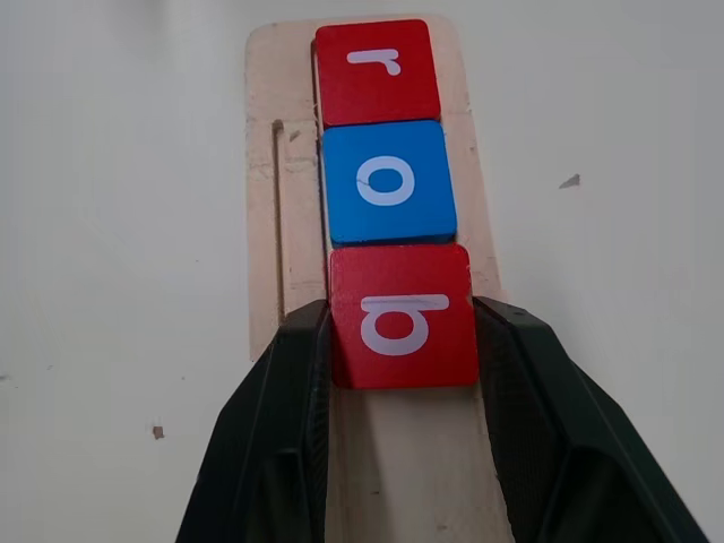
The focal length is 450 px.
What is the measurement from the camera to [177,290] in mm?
126

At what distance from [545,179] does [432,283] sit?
63mm

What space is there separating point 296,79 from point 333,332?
0.08 metres

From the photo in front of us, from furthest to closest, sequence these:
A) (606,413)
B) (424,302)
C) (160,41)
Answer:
(160,41) → (424,302) → (606,413)

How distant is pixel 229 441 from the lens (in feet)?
0.20

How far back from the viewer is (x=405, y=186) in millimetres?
112

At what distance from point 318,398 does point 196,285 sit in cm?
6.8

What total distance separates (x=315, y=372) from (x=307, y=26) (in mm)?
114

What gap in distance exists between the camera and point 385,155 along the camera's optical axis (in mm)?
113

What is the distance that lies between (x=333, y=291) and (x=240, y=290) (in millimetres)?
39

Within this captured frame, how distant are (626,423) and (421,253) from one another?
0.05 m

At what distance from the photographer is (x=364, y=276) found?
0.318 feet

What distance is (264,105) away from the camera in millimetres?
129

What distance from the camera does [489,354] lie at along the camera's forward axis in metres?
0.09

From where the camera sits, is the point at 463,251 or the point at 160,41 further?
the point at 160,41

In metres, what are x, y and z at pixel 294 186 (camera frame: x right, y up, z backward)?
(-0.017, 0.023, -0.121)

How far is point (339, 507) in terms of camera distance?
0.10m

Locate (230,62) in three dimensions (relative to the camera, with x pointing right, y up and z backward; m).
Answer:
(-0.041, 0.067, -0.143)

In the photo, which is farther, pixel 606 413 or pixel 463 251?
pixel 463 251

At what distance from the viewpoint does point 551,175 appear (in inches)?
5.27

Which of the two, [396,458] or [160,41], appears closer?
[396,458]

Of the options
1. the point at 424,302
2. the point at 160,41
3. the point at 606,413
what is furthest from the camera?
the point at 160,41

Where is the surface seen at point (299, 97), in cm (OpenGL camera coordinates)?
(-1.7, 5.0, -12.9)
